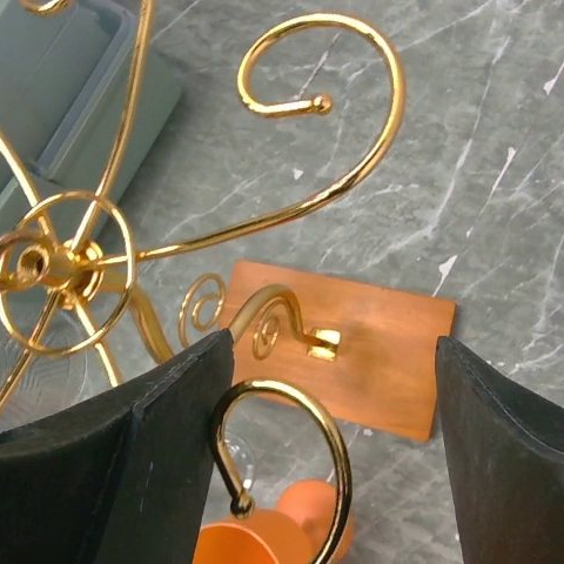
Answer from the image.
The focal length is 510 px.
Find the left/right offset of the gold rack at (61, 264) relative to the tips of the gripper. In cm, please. Should be 9.0 cm left.
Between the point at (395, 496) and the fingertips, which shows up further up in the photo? In the photo, the fingertips appear further up.
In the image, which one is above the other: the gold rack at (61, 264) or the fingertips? The gold rack at (61, 264) appears above the fingertips in the image.
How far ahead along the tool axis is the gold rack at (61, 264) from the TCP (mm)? I'd say 29 mm.
